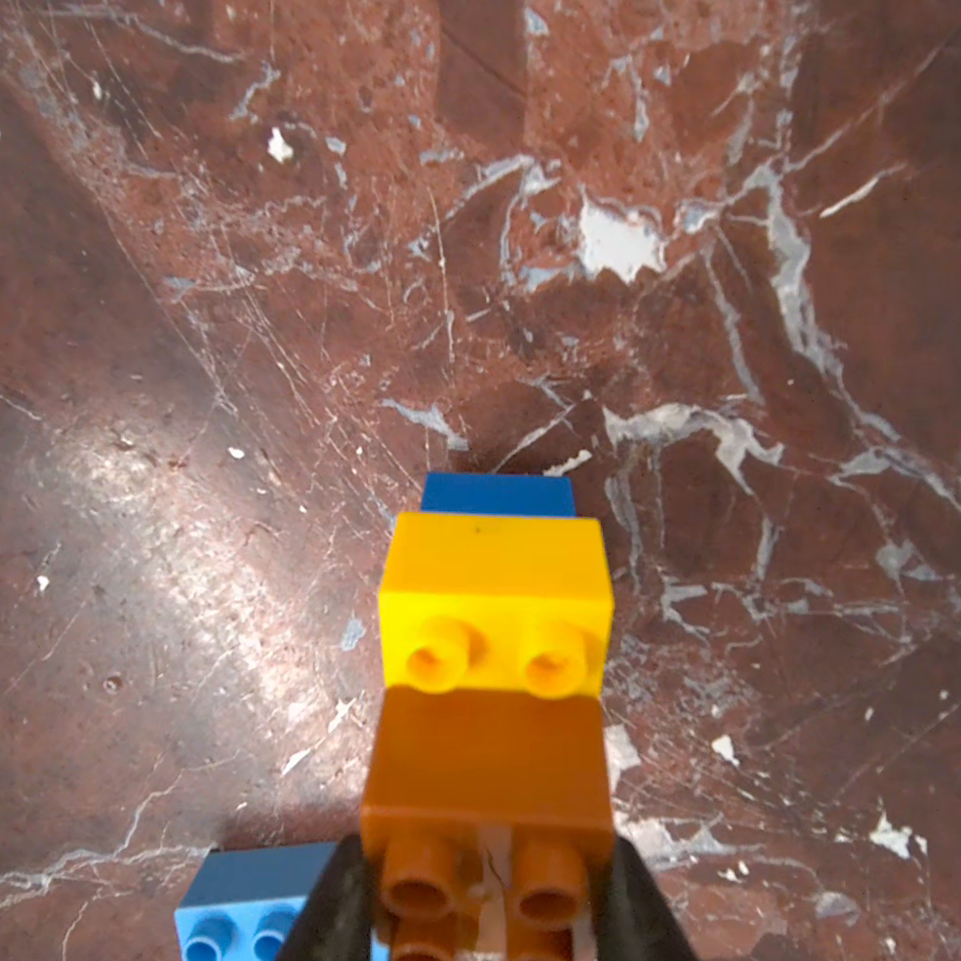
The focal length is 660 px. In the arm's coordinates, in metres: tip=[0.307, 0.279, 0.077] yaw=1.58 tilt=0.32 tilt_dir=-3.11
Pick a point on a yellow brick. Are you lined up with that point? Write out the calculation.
Yellow brick: at (497, 586)
Spot straight below the gripper: (484, 862)
Error right in the image ≈ 0.001 m
Error up in the image ≈ 0.037 m
Image right, in the arm's axes = (cos(yaw), sin(yaw)) = (cos(1.58), sin(1.58)) = (-0.009, 1.000)
Image up, in the arm's axes = (-sin(yaw), cos(yaw)) = (-1.000, -0.009)
Move = error right × image right + error up × image up = 0.001 × (-0.009, 1.000) + 0.037 × (-1.000, -0.009) = (-0.037, 0.001) m
Goal = tip + move = (0.307, 0.279) + (-0.037, 0.001) = (0.270, 0.280) m
Length of the move = √((-0.037)² + 0.001²) = 0.037 m
Lined up (within 0.02 m)? 0.037 ≥ 0.02, so no
